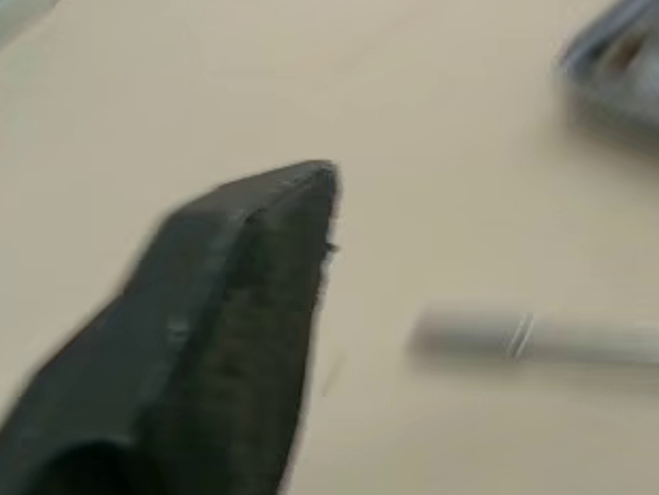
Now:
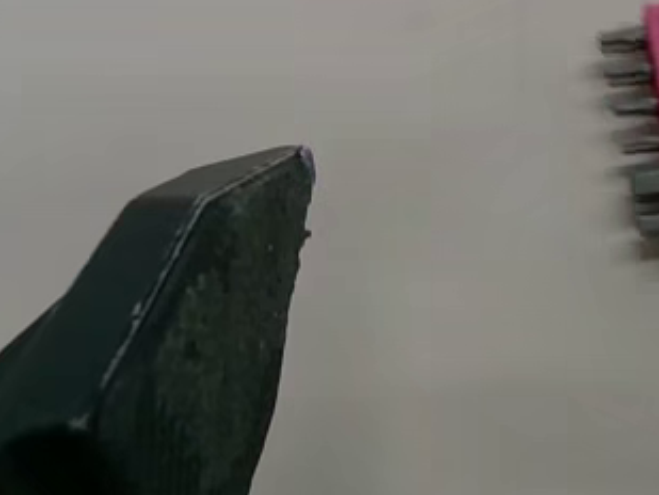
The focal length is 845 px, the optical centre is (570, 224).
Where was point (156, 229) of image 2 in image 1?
on the gripper
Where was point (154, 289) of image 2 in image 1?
on the gripper
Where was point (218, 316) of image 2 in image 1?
on the gripper
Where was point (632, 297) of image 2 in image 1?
out of view
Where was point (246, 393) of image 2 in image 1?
on the gripper
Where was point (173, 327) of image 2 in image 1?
on the gripper
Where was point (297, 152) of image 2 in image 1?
on the gripper
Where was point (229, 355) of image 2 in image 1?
on the gripper
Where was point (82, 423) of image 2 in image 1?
on the gripper
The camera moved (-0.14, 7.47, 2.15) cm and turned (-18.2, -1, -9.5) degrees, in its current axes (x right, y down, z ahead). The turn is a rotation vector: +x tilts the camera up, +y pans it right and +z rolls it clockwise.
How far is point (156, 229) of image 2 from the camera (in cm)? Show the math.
Same point in image 1: it moves with the camera, so can't triangulate
Estimated depth ≈ 6.7 cm
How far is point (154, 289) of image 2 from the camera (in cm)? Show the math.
Same point in image 1: it moves with the camera, so can't triangulate
Estimated depth ≈ 6.1 cm
